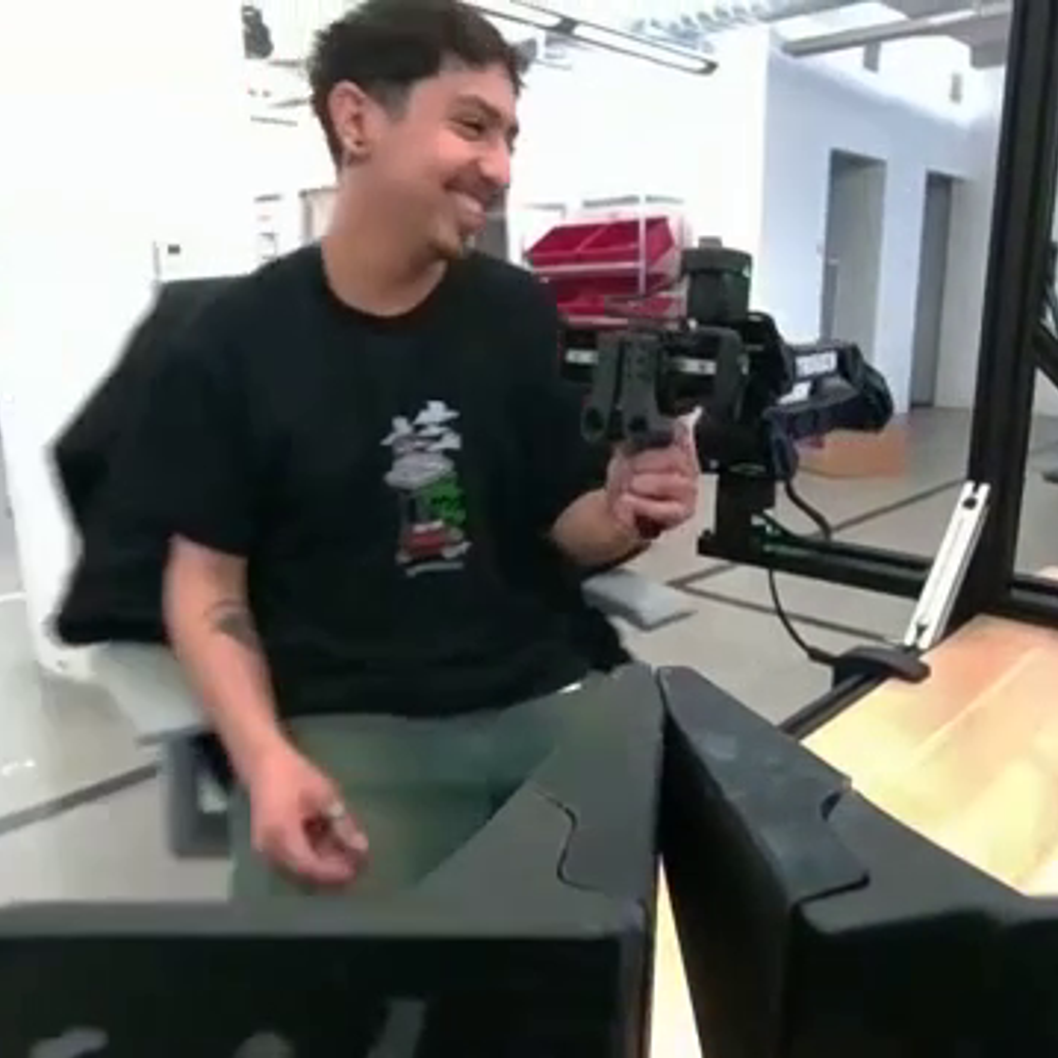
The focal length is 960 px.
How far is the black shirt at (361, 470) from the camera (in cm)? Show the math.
Actual span ~ 32.5 cm
Edge pixels: (361, 313), (361, 711)
Apparent span = 711 - 313 = 398 px
Distance = focal length * actual span / apparent span = 960 * 32.5 / 398 = 78.4 cm
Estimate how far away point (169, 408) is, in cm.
73.7
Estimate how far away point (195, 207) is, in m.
2.572
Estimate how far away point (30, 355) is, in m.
2.450
